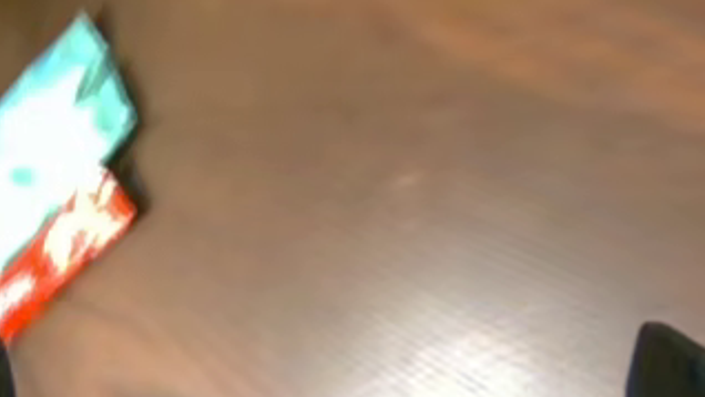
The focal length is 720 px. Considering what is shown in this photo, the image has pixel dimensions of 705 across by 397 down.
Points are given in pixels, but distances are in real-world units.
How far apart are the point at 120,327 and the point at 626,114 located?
26.6 centimetres

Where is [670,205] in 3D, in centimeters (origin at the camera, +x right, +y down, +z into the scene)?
(10.8, 0.2, 25.3)

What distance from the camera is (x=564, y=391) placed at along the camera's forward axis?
0.881 feet

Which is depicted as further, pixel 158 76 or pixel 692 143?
pixel 158 76

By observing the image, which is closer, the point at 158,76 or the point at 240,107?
the point at 240,107

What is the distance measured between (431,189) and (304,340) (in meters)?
0.088

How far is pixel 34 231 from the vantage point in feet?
1.258

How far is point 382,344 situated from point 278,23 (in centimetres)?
15.3

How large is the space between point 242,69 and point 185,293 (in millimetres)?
113

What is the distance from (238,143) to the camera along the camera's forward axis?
343 millimetres

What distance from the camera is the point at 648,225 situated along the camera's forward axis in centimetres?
25.6

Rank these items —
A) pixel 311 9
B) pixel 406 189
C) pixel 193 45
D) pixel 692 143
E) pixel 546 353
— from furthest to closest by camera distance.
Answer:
pixel 193 45 → pixel 311 9 → pixel 406 189 → pixel 546 353 → pixel 692 143

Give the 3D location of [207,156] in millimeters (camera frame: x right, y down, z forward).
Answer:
(-72, -21, 352)

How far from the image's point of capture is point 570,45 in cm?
26.9

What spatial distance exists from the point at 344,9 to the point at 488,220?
0.113 meters

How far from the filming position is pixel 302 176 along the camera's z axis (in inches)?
12.79

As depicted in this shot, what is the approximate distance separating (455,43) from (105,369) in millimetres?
248

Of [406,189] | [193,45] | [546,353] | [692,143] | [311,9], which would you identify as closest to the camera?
[692,143]

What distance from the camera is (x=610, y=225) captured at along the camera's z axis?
26.2 cm

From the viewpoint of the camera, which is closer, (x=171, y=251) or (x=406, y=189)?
(x=406, y=189)

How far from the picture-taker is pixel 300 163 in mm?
326

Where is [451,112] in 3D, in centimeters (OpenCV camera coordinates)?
(3.9, -3.5, 29.1)

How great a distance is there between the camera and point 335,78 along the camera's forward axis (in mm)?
318
